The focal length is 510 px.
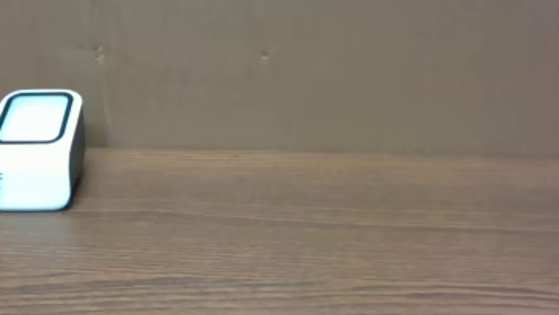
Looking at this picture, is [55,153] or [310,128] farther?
[310,128]

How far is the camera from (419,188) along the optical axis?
0.565 metres

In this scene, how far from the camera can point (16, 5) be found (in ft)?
1.813

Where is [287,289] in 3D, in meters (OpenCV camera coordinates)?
(0.005, 0.101, 0.395)

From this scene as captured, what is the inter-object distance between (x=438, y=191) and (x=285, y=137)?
0.186m

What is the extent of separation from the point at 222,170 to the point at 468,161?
28.9 centimetres

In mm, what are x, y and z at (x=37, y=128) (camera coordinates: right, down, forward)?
(-242, -30, 482)

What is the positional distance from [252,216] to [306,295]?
0.121 meters

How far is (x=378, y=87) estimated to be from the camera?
0.622 metres

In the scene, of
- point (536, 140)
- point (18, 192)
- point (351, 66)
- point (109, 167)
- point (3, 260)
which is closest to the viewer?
point (3, 260)

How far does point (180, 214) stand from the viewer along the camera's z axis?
1.596 ft

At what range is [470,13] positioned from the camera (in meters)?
0.594

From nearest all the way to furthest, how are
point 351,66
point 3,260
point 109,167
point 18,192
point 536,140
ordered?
point 3,260, point 18,192, point 109,167, point 351,66, point 536,140

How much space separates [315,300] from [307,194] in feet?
0.550

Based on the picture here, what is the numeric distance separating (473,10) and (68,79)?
18.33 inches

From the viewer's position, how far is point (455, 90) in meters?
0.629

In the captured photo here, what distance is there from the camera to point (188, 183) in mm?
547

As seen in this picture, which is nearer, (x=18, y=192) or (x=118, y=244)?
(x=118, y=244)

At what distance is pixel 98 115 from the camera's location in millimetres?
613

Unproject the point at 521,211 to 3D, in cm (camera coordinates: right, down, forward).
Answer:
(23.0, 5.3, 53.1)

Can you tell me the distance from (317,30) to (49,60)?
31.6 cm

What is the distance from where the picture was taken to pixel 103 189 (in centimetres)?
52.1

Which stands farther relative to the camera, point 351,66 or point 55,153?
point 351,66
